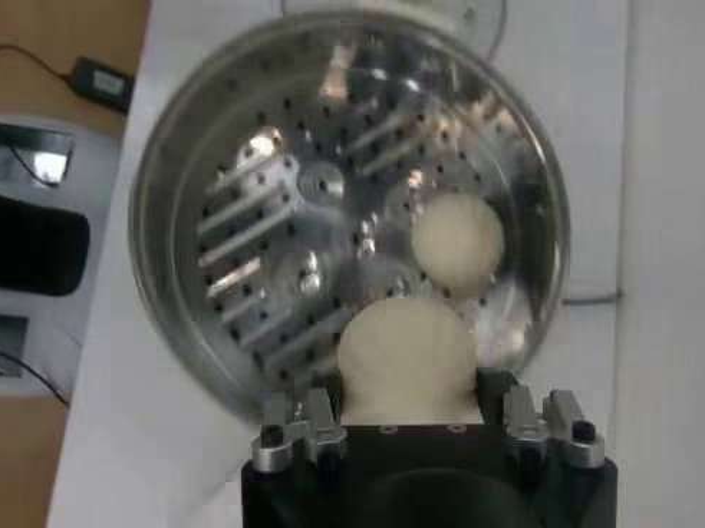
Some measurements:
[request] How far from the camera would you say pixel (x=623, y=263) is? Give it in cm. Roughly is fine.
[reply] 55cm.
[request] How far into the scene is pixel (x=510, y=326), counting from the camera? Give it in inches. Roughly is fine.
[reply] 14in.
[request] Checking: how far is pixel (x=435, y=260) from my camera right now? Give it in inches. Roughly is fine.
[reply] 14in.
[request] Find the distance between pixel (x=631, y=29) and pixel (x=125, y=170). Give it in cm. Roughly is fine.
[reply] 66cm.
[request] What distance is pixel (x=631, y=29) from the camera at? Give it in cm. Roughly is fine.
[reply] 60cm.
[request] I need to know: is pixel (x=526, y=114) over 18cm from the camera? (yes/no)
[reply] Yes.
